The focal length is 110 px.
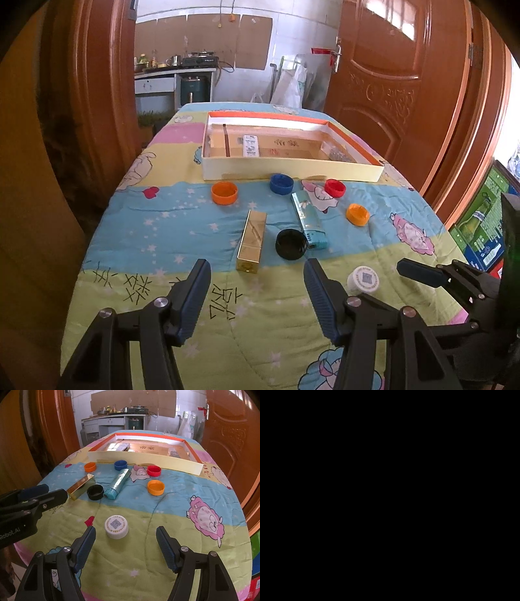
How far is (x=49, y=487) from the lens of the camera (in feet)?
0.667

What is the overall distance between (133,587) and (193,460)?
1.078ft

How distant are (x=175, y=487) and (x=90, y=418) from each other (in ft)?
6.782

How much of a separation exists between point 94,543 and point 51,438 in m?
0.345

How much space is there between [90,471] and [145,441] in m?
0.274

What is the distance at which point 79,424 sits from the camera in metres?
2.053

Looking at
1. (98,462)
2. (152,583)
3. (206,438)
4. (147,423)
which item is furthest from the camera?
(147,423)

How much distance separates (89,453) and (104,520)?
0.198 meters

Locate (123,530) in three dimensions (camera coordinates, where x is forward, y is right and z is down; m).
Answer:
(0.121, -0.007, 0.041)

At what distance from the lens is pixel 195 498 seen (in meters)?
0.170

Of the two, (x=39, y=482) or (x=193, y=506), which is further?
(x=39, y=482)

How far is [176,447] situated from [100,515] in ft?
1.184

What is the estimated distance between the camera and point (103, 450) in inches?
12.89

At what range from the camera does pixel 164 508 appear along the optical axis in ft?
0.515

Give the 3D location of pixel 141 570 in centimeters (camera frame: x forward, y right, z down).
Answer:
(9.6, 1.4, 8.3)

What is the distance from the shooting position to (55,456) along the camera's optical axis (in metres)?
0.278

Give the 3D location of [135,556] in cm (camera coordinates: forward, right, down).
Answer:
(10.9, 0.6, 7.0)

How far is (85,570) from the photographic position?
0.093 meters

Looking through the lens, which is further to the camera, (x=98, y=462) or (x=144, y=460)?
(x=98, y=462)

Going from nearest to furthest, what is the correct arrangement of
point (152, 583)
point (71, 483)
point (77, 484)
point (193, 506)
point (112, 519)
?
point (152, 583) → point (112, 519) → point (193, 506) → point (77, 484) → point (71, 483)

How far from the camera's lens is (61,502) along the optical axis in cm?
11.1

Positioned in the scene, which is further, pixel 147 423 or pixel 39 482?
pixel 147 423

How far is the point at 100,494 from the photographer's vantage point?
172mm
